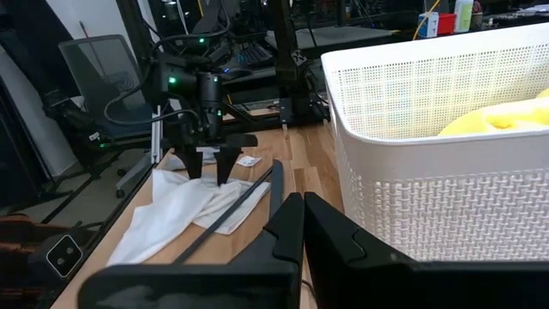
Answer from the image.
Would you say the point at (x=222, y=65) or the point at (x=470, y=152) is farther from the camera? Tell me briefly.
The more distant is the point at (x=222, y=65).
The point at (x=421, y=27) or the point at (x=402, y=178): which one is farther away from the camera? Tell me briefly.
The point at (x=421, y=27) is more distant.
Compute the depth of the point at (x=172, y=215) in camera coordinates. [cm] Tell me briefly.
It's about 47.0 cm away.
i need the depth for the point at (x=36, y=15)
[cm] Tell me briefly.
Maybe 231.8 cm.
